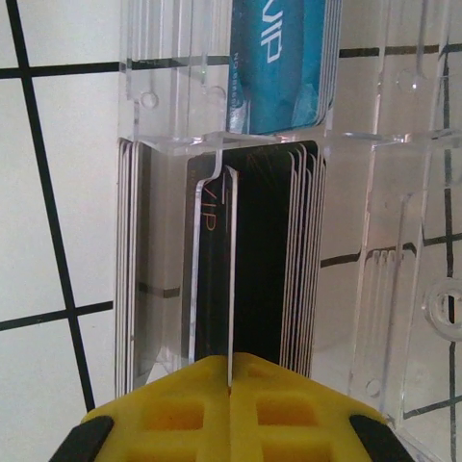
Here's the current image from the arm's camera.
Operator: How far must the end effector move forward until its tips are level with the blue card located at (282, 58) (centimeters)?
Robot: Close to 5.8 cm.
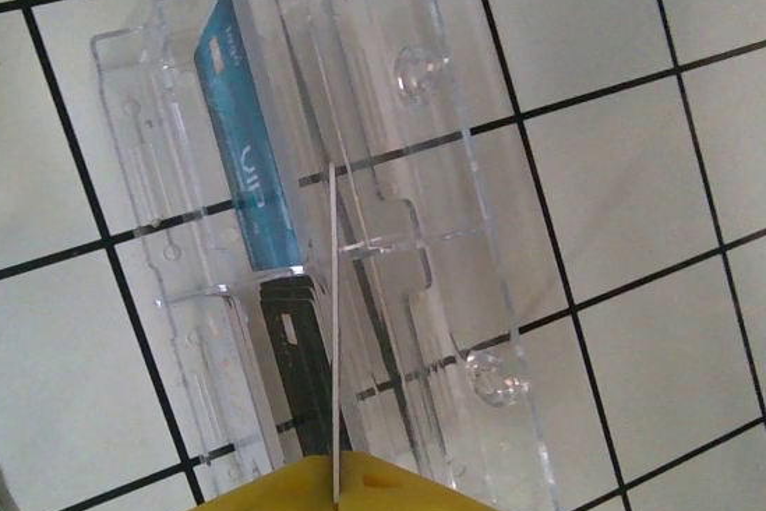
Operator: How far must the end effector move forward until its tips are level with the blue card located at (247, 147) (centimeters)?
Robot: Close to 11.3 cm.
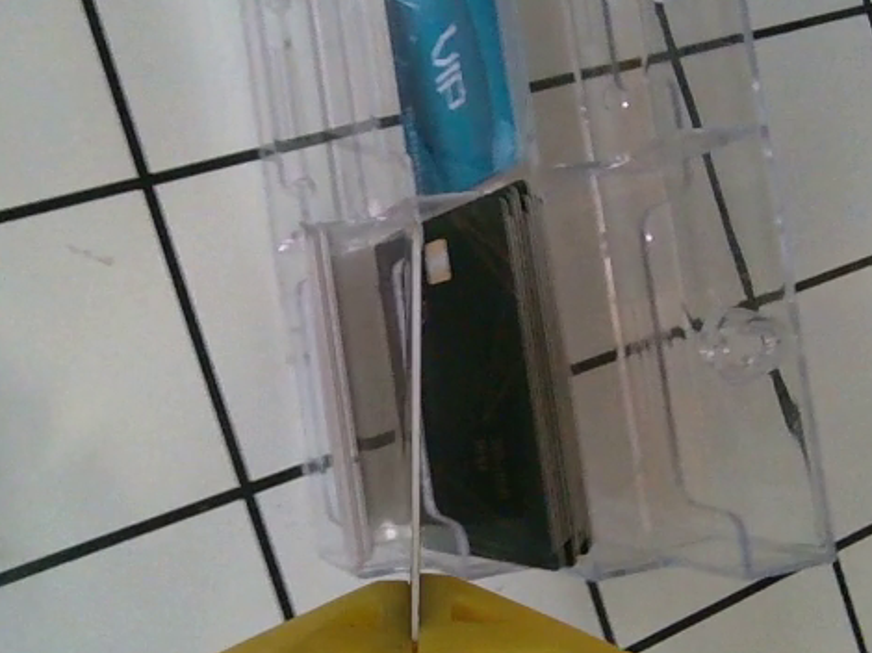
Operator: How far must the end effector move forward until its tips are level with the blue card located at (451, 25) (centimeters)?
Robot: Close to 14.1 cm.
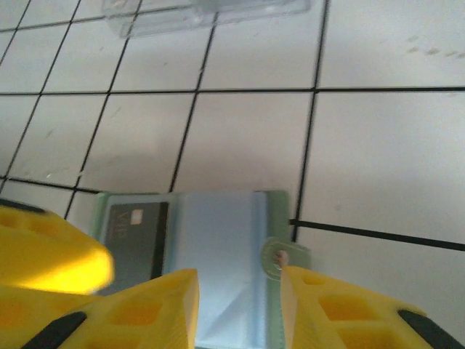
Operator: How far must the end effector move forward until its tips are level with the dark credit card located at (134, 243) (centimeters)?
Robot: Close to 9.8 cm.
